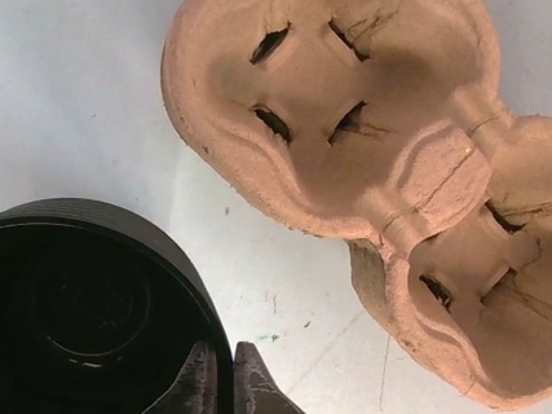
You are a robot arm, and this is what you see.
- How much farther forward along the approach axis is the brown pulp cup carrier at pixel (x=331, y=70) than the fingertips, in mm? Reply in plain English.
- The forward distance from the fingertips along the tool axis to the brown pulp cup carrier at pixel (x=331, y=70) is 132 mm.
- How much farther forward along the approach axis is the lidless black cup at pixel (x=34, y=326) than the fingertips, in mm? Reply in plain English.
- The forward distance from the fingertips along the tool axis to the lidless black cup at pixel (x=34, y=326) is 42 mm.
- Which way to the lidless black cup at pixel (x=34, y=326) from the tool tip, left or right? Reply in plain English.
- In this image, the lidless black cup at pixel (x=34, y=326) sits on the gripper's left.
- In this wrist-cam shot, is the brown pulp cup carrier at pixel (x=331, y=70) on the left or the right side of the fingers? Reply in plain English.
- To center on the brown pulp cup carrier at pixel (x=331, y=70), the arm must translate right.
